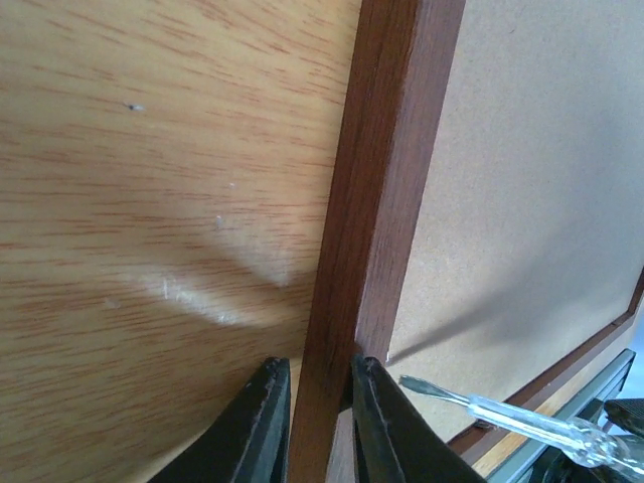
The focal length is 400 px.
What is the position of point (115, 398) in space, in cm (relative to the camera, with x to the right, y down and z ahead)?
(-3.8, 3.0, 7.3)

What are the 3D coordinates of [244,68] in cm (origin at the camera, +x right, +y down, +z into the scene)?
(-1.3, -3.1, 7.1)

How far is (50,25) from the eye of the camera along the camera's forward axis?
5.2 cm

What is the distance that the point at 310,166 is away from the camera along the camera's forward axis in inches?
3.43

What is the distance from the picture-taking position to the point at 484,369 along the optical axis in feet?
0.622

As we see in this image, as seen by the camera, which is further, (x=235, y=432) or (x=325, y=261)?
(x=325, y=261)

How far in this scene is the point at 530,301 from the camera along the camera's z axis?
0.208 m

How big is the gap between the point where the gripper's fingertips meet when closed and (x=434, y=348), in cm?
6.7

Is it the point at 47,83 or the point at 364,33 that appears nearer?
the point at 47,83

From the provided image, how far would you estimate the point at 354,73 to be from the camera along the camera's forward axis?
8.6 centimetres

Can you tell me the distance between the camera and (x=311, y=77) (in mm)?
81

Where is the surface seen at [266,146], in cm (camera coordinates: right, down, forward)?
(-1.0, -1.8, 7.8)

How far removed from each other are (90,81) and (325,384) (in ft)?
0.267

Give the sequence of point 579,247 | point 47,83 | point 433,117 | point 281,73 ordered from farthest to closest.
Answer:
point 579,247 > point 433,117 > point 281,73 > point 47,83

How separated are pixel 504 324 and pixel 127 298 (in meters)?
0.177

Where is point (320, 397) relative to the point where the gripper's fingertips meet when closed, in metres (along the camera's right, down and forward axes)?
(0.000, 0.007, 0.006)

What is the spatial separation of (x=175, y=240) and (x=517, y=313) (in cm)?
18.4

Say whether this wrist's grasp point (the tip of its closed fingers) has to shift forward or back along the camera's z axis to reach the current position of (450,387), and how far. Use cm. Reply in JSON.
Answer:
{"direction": "forward", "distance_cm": 7.0}

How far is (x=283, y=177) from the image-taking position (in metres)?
0.083

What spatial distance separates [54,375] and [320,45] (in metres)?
0.078

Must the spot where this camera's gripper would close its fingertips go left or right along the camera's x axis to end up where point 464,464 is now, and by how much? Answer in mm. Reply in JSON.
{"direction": "right", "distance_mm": 19}

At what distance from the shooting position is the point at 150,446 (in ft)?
0.266

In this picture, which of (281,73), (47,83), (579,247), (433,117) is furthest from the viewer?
(579,247)

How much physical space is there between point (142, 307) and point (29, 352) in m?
0.018

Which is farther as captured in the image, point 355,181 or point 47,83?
point 355,181

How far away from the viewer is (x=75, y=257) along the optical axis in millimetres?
62
